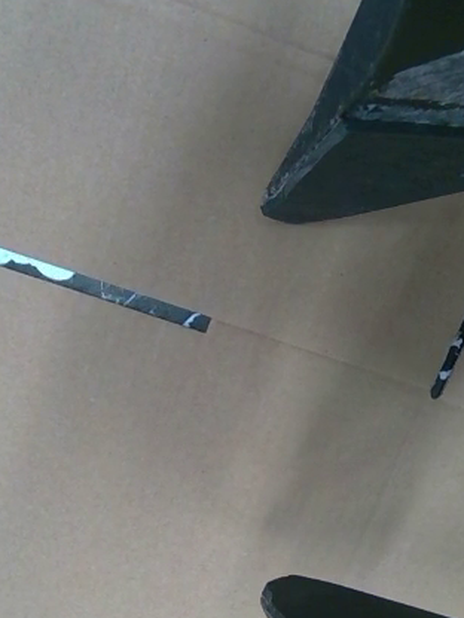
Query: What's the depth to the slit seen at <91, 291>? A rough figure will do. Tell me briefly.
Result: 157 mm or so.
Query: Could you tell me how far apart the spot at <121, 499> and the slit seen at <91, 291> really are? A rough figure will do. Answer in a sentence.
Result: I'd say 56 mm.
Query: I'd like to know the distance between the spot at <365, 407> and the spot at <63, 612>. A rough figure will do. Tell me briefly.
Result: Approximately 102 mm.
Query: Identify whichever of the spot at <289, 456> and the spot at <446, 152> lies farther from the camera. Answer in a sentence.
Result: It would be the spot at <289, 456>.
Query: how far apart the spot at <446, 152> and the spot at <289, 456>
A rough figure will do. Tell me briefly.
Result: Close to 89 mm.
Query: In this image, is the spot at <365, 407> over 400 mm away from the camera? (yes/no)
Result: no
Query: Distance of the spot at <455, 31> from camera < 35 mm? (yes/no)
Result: no
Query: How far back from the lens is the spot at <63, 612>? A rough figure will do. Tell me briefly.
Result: Looks like 173 mm.
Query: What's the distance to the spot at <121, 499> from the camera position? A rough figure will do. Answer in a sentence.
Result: It's 168 mm away.
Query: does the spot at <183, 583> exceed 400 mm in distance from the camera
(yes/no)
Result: no
